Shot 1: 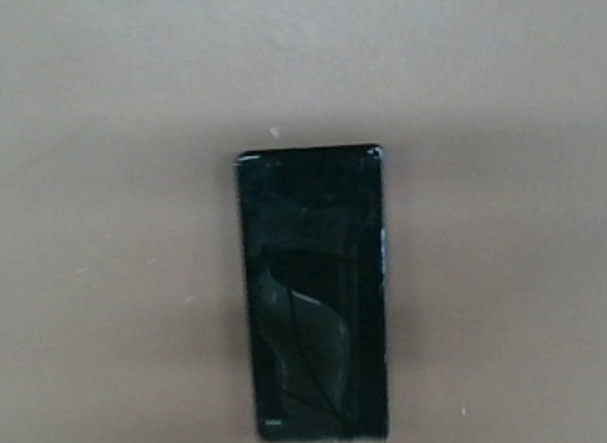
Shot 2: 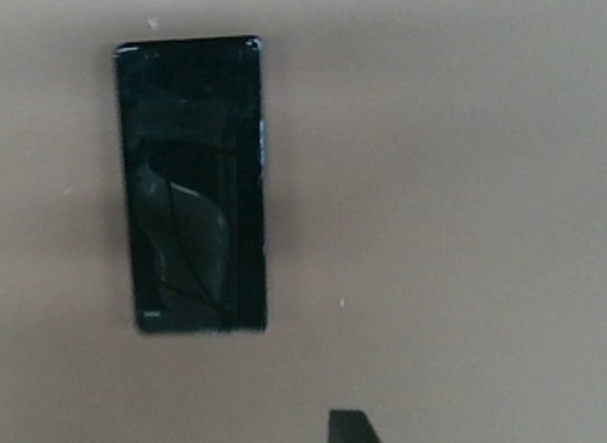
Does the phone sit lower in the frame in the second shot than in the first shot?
no
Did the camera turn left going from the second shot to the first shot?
yes
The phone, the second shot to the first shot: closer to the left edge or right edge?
right edge
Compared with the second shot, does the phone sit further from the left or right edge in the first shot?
left
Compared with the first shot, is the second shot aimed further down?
yes
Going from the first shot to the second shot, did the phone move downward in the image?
no
